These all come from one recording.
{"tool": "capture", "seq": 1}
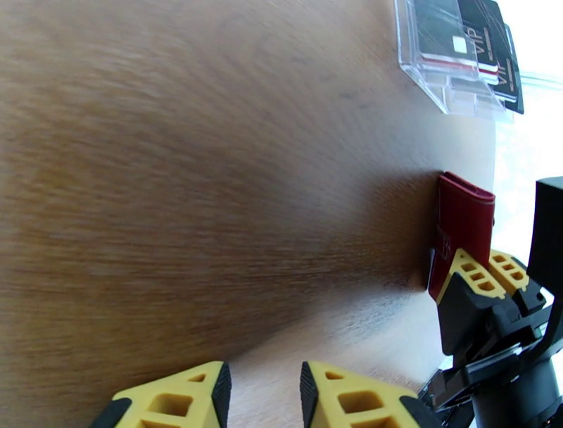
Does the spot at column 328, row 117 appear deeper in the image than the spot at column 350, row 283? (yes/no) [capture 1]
no
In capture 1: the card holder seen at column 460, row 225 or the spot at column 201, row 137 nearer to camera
spot at column 201, row 137
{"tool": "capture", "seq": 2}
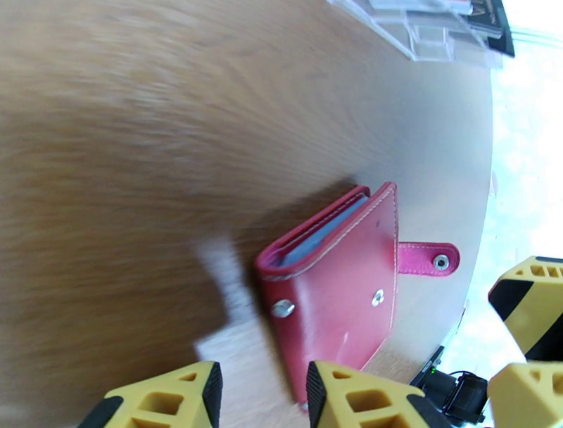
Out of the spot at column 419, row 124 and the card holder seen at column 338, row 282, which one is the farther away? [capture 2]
spot at column 419, row 124
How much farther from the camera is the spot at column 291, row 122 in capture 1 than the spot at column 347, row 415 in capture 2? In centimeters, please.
3.3
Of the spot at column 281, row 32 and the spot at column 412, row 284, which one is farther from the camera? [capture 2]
spot at column 412, row 284
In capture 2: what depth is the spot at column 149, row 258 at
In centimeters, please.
7.4
